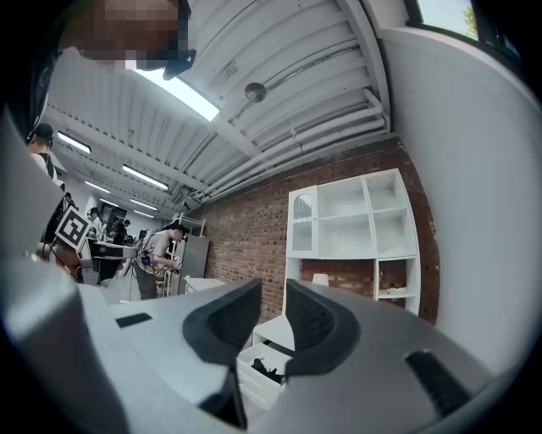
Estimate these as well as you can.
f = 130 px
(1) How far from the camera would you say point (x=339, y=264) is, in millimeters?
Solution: approx. 1099 millimeters
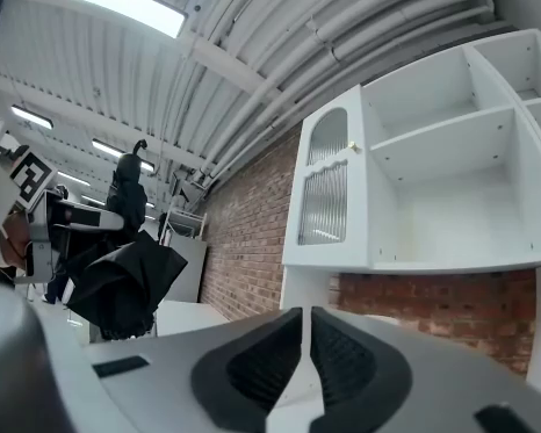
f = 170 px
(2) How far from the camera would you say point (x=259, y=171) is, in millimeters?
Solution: approx. 1890 millimeters
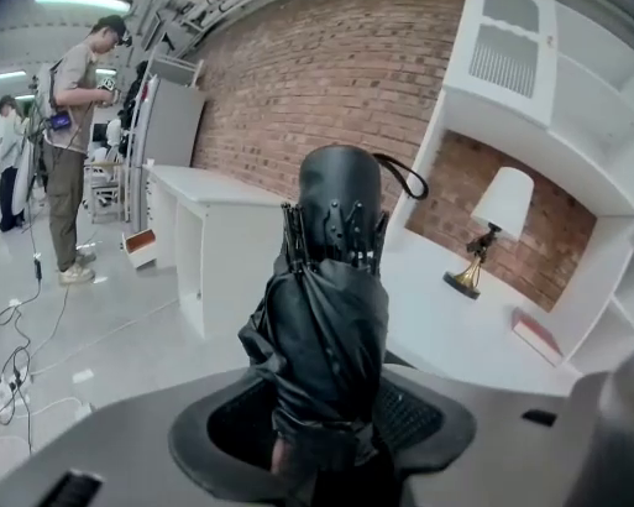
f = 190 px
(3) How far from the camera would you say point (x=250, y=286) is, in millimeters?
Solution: approx. 984 millimeters
